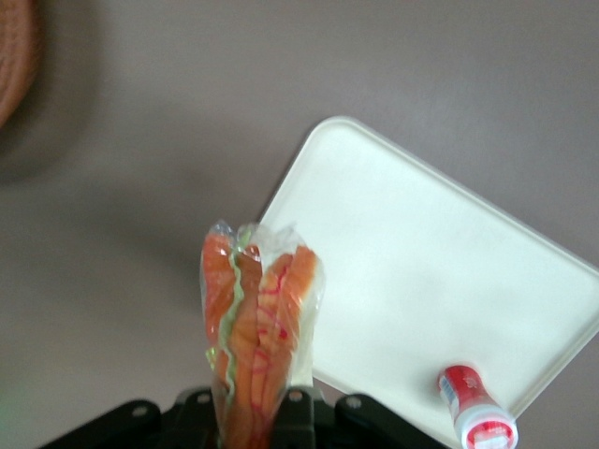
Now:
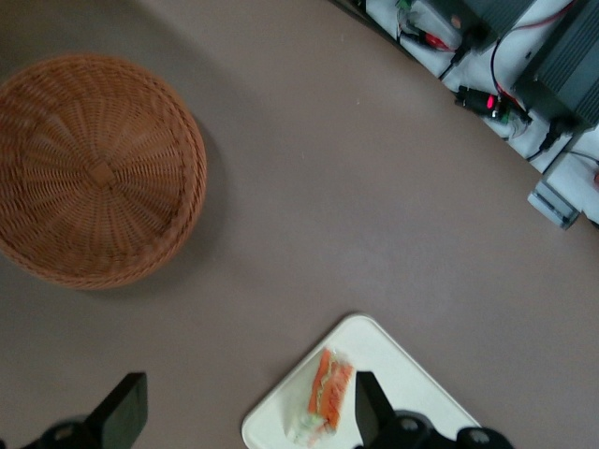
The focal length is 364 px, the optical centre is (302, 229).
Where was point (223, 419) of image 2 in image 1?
[191, 304]
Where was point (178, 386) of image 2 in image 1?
[124, 276]
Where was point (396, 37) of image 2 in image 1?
out of view
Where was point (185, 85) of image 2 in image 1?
out of view
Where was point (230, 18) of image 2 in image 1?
out of view
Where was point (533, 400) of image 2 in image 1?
out of view
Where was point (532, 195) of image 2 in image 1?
out of view
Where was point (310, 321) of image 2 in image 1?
[261, 150]
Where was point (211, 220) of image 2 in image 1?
[75, 36]
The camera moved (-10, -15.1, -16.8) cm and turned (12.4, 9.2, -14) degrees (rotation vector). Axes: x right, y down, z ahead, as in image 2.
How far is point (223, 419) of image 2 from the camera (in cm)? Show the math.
Same point in image 1: (191, 304)
Lens distortion: small
Corrected for the turn = (191, 304) rotated by (-12.4, -9.2, 14) degrees = (86, 357)
Parallax in x = 86 - 223 = -137 px
Pixels from centre = 86 - 302 = -216 px
Depth = (focal length * move right - pixels from centre * move ahead) / parallax = (364 * (-10) - (-216) * (-16.8)) / (-137) = (-3640 - 3628.8) / (-137) = -7268.8 / (-137) = 53.1 cm
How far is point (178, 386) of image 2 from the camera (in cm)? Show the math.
Same point in image 1: (124, 276)
Lens distortion: small
Corrected for the turn = (124, 276) rotated by (-12.4, -9.2, 14) degrees = (17, 308)
Parallax in x = 17 - 178 = -161 px
Pixels from centre = 17 - 302 = -285 px
Depth = (focal length * move right - pixels from centre * move ahead) / parallax = (364 * (-10) - (-285) * (-16.8)) / (-161) = (-3640 - 4788) / (-161) = -8428 / (-161) = 52.3 cm
